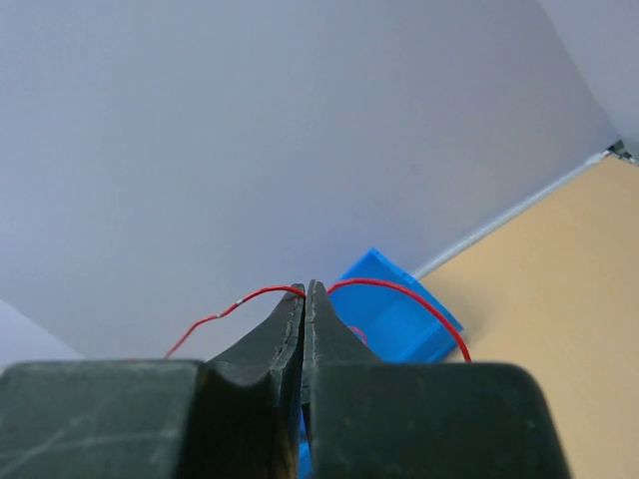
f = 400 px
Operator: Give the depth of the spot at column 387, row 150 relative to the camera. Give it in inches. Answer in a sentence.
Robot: The camera sees the spot at column 387, row 150 at a depth of 26.1 in.
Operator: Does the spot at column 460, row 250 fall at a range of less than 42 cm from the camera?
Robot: Nope
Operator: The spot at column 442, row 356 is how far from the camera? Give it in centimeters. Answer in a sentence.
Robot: From the viewpoint of this photo, the spot at column 442, row 356 is 52.8 cm away.
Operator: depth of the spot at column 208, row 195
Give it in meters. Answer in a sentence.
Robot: Seen from the camera, the spot at column 208, row 195 lies at a depth of 0.683 m.
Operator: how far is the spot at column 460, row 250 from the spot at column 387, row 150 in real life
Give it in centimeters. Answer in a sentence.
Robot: In the real scene, the spot at column 387, row 150 and the spot at column 460, row 250 are separated by 24.1 cm, point to point.
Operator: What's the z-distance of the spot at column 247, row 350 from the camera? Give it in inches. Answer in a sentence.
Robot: The depth of the spot at column 247, row 350 is 3.4 in.
